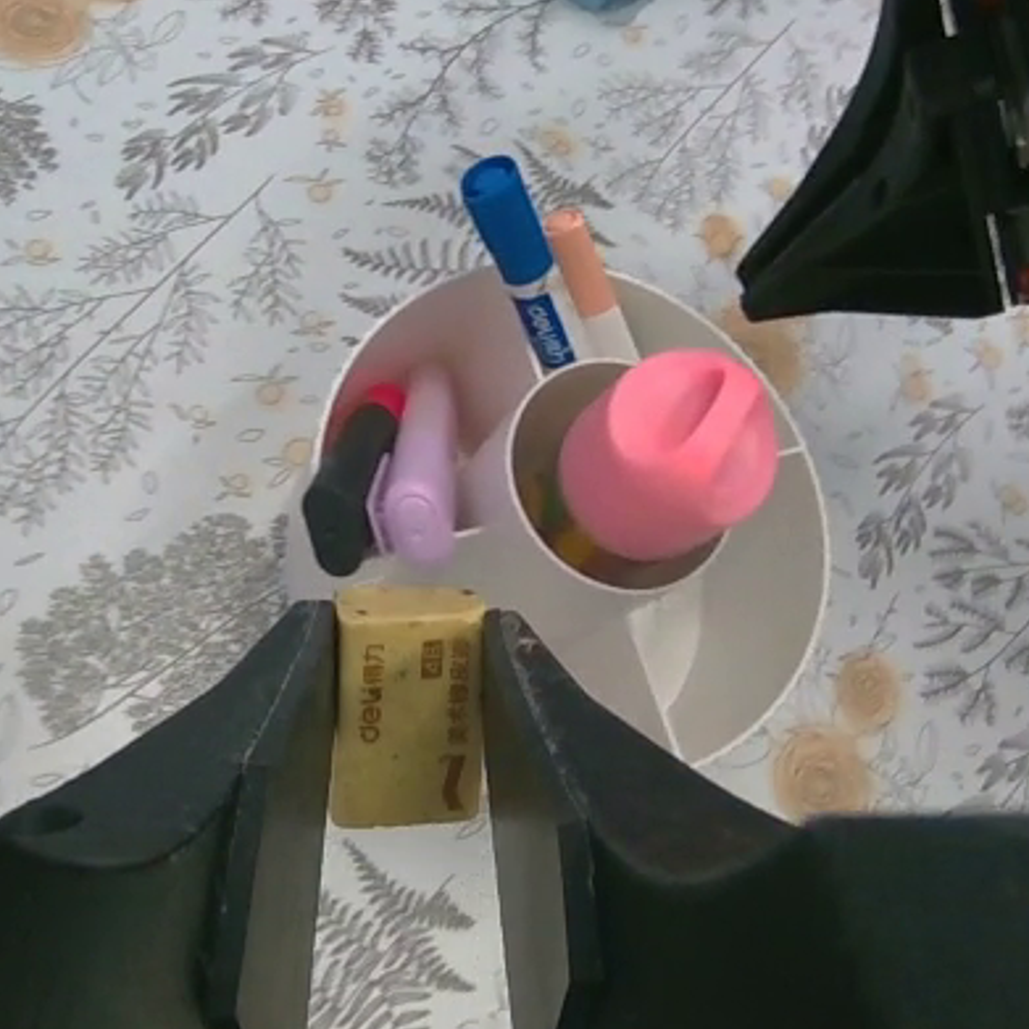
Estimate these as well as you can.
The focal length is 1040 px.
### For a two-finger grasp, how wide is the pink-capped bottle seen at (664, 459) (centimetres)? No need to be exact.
5 centimetres

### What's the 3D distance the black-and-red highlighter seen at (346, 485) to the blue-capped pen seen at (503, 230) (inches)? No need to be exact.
3 inches

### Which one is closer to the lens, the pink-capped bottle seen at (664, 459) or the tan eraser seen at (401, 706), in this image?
the tan eraser

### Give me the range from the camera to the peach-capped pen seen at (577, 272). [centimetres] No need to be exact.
28 centimetres

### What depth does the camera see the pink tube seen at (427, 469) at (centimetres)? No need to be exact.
25 centimetres

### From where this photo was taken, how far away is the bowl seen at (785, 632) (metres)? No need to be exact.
0.30 metres

